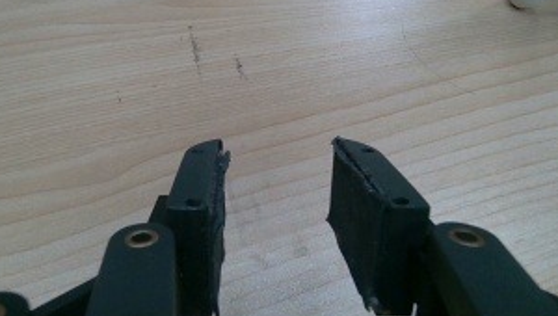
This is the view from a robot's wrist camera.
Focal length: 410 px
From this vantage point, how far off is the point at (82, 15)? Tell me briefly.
It's 8.9 in away.
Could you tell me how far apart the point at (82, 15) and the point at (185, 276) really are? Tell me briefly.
Roughly 8.1 in in a straight line.
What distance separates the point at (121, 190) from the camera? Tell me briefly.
Approximately 6.6 in.
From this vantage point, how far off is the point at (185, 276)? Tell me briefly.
3.1 in, roughly.
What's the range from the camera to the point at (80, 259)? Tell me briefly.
The point at (80, 259) sits about 6.0 in away.
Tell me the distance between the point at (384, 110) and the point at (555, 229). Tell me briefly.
Estimated: 3.3 in.
